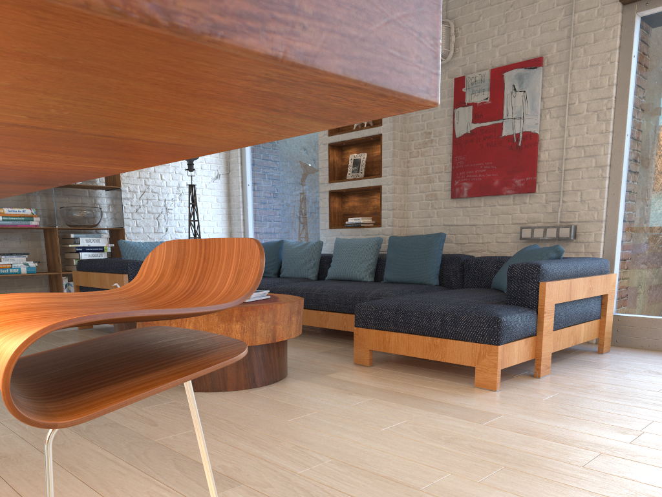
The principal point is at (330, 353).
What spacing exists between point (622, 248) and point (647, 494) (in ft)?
9.22

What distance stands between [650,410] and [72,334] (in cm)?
439

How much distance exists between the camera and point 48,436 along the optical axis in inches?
25.1

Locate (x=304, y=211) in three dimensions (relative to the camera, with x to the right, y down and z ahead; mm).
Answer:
(-291, -1579, 6258)

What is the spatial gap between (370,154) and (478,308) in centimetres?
292

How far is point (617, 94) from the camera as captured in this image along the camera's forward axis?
151 inches

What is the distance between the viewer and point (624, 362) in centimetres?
355

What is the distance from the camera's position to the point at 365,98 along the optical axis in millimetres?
352

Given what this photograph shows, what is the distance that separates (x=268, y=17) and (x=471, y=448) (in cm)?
198

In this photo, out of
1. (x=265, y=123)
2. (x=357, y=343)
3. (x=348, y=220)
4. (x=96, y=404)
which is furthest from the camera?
(x=348, y=220)

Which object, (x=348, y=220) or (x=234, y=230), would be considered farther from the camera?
(x=234, y=230)

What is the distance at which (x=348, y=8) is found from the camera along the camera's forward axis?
0.31 meters

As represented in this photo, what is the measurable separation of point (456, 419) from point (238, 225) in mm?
5193

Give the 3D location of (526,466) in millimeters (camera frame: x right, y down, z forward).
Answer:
(667, 386, 1923)

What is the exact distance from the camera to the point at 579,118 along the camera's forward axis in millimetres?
3993

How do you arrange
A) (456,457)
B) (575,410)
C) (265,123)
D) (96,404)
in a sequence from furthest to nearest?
(575,410), (456,457), (96,404), (265,123)

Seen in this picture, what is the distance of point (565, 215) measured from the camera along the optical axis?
416 cm

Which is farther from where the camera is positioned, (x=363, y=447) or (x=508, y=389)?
(x=508, y=389)

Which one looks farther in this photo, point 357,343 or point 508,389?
point 357,343

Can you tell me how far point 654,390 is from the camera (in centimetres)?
287

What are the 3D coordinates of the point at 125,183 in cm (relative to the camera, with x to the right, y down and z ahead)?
(-223, -184, 610)

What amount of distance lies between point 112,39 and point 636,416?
2665mm

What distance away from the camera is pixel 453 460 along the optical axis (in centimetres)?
199
